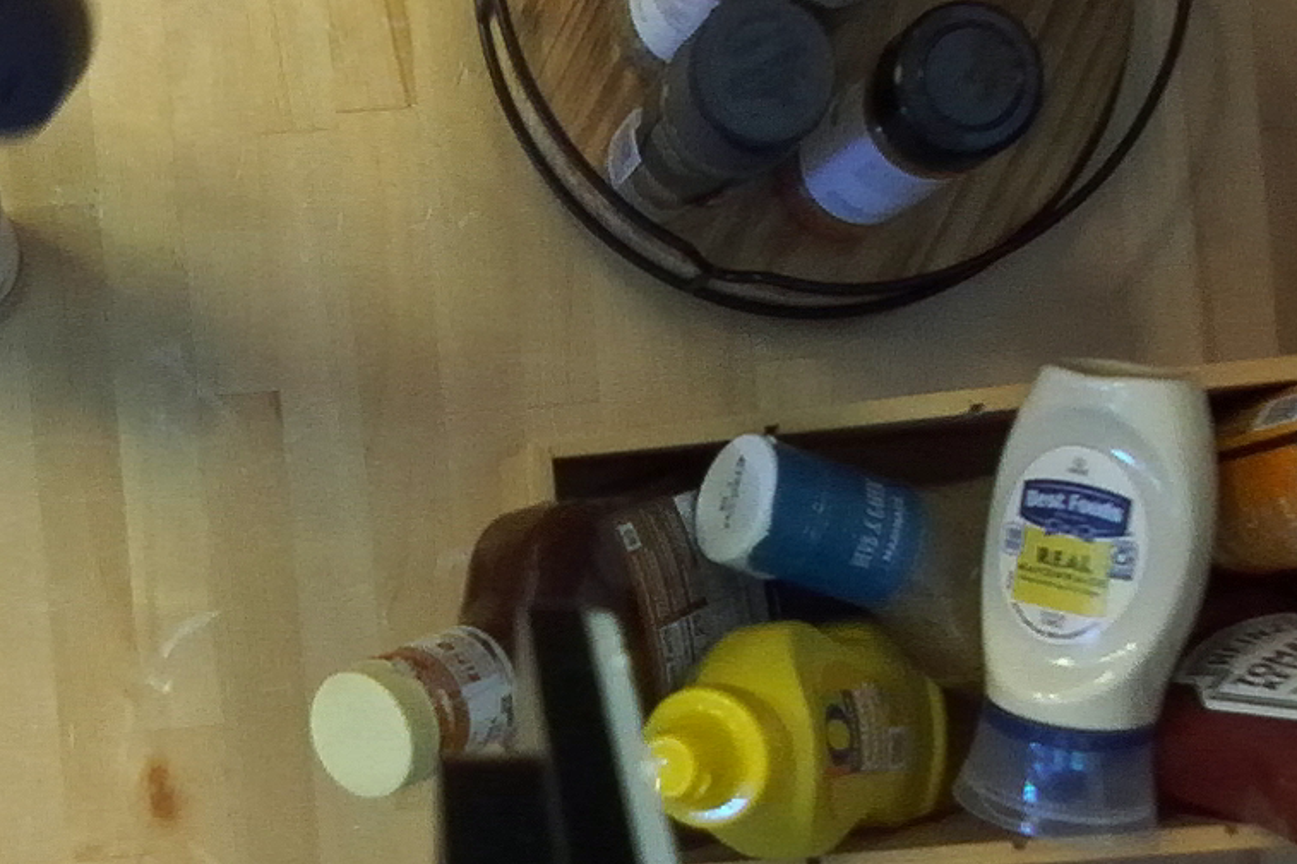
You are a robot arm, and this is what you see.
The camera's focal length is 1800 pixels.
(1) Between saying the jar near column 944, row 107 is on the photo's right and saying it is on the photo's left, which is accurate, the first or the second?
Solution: The first.
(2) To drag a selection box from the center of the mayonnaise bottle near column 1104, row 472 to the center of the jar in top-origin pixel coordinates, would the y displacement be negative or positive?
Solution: Negative.
